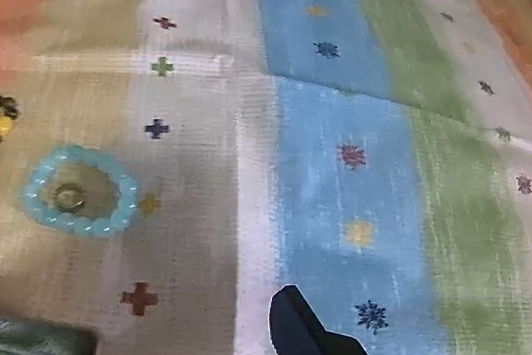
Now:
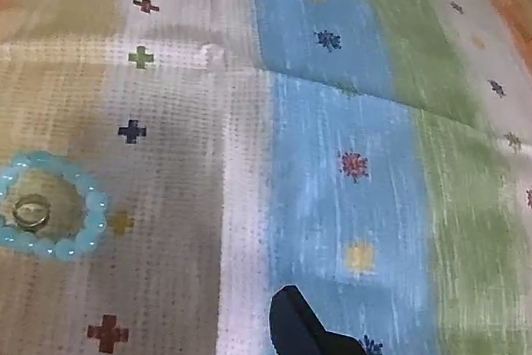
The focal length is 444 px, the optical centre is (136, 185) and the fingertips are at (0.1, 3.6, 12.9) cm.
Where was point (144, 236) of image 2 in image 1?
[170, 214]
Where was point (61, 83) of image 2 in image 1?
[92, 89]
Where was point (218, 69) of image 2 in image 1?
[230, 75]
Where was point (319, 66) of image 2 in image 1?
[319, 72]
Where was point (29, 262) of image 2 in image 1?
[69, 239]
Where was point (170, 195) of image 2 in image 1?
[192, 180]
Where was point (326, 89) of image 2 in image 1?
[326, 90]
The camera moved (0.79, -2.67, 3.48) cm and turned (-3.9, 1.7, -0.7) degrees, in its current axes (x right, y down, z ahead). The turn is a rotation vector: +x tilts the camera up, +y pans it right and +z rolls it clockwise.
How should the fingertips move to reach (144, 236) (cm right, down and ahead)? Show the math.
In image 1: (170, 214)
Lens distortion: small
Corrected for the turn = (170, 214) rotated by (3.9, -1.7, 0.7) degrees = (157, 184)
Disparity in y = 184 − 236 = -52 px
Pixels from centre = 184 − 185 = -1 px
Depth = (focal length × move down − pixels from centre × move ahead) / disparity = (444 × (-2.67) − (-1) × 3.48) / (-52) = (-1185.48 − (-3.48)) / (-52) = -1182 / (-52) = 22.7 cm
Right of the camera = (x − centre x) × depth / focal length = (144 − 136) × 22.7 / 444 = 0.4 cm
Down from the camera = (y − centre y) × depth / focal length = (236 − 185) × 22.7 / 444 = 2.6 cm
From the fingertips = (right, down, depth) − fingertips = (0.4, 2.6, 22.7) − (0.1, 3.6, 12.9) = (0.3, -1.0, 9.8) cm
Between the fingers? no
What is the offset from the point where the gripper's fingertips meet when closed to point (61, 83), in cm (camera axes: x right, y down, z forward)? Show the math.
In image 1: (92, 89)
Lens distortion: small
Corrected for the turn = (92, 89) rotated by (3.9, -1.7, 0.7) degrees = (79, 56)
Disparity in y = 56 − 83 = -27 px
Pixels from centre = 56 − 185 = -129 px
Depth = (focal length × move down − pixels from centre × move ahead) / disparity = (444 × (-2.67) − (-129) × 3.48) / (-27) = (-1185.48 − (-448.92)) / (-27) = -736.56 / (-27) = 27.3 cm
Right of the camera ≈ -4.7 cm
Down from the camera ≈ -6.5 cm
From the fingertips = (right, down, depth) − fingertips = (-4.7, -6.5, 27.3) − (0.1, 3.6, 12.9) = (-4.8, -10.1, 14.4) cm
Between the fingers? no
